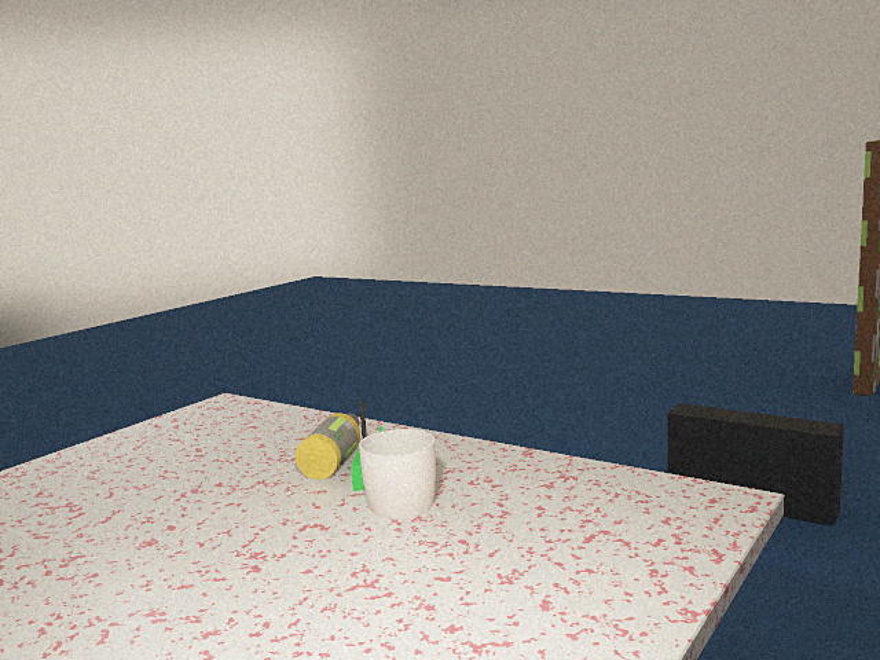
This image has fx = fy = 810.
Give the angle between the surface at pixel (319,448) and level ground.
~89°.

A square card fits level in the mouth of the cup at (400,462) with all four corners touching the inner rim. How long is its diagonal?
~3.6 inches.

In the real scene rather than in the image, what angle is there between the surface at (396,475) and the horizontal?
~88°.

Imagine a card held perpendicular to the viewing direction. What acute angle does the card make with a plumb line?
~13°.

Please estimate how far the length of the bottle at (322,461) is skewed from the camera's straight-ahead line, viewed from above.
~13°.

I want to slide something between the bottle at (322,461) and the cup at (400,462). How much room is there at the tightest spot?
~3.4 inches.

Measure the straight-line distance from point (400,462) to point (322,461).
~7.7 inches.

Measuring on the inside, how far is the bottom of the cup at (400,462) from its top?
~3.2 inches.

